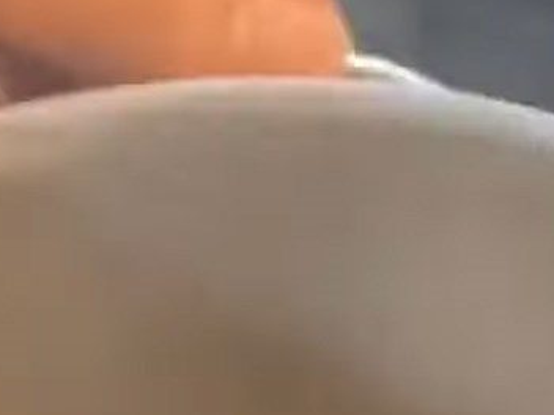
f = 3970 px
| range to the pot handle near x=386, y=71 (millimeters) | 651 |
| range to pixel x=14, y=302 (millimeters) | 674 |
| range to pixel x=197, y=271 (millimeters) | 670 |
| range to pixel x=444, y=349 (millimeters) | 673 |
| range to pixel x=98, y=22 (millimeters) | 641 |
